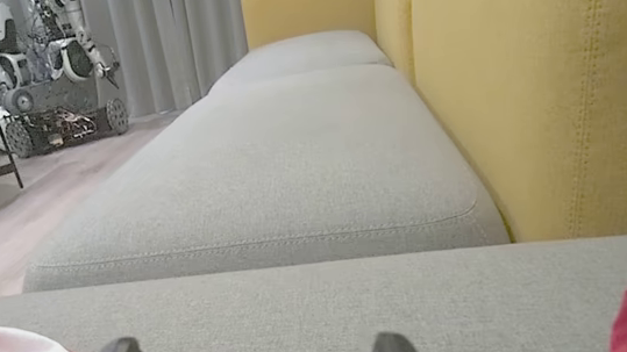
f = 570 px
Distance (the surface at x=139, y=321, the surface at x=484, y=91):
0.545 metres
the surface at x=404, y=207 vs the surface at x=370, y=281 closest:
the surface at x=370, y=281
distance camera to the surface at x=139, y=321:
0.364 metres
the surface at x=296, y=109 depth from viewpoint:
1.073 metres
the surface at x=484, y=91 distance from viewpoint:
0.761 metres
